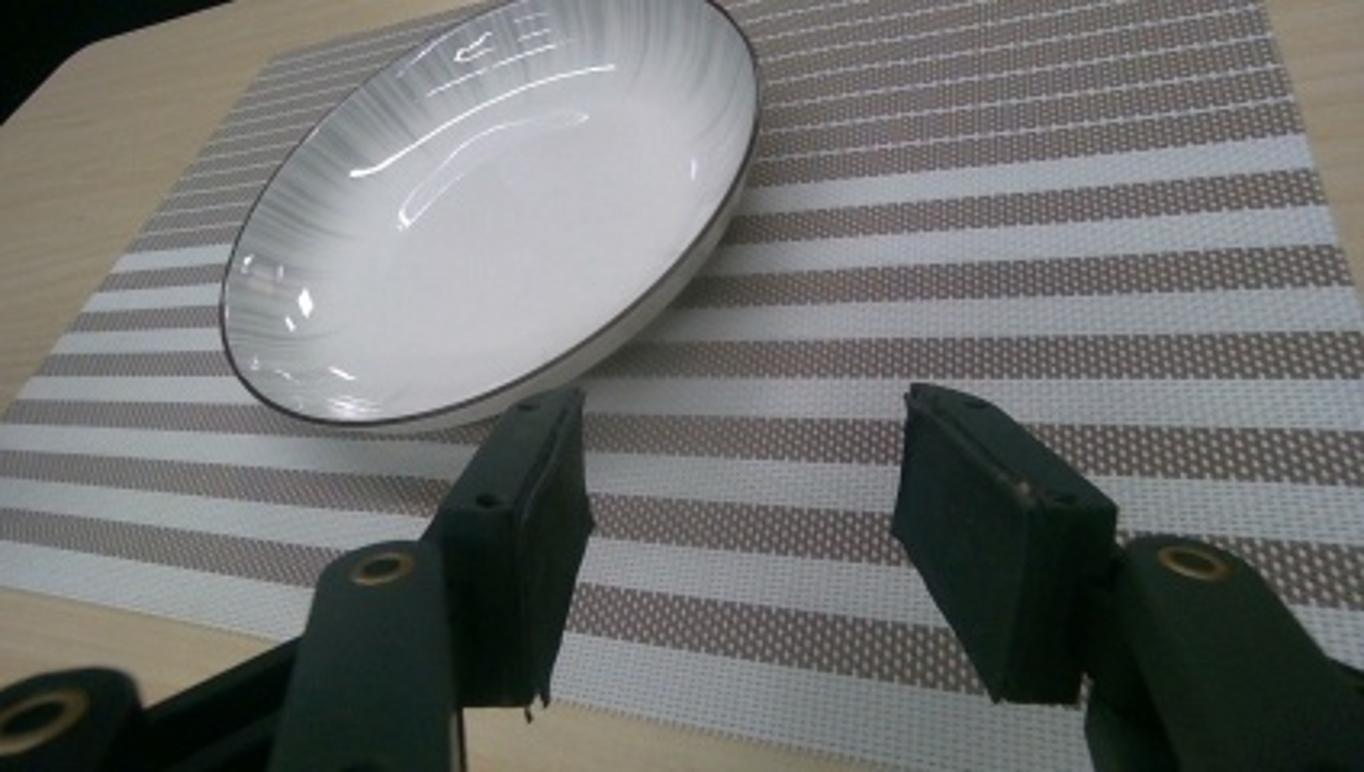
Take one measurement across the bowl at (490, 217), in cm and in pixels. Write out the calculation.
Real span ≈ 17.4 cm
Edge pixels: (241, 382), (747, 44)
Apparent span = √((747 - 241)² + (382 - 44)²) = 609 px
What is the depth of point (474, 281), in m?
0.237
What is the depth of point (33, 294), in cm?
34.2
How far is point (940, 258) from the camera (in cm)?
18.1
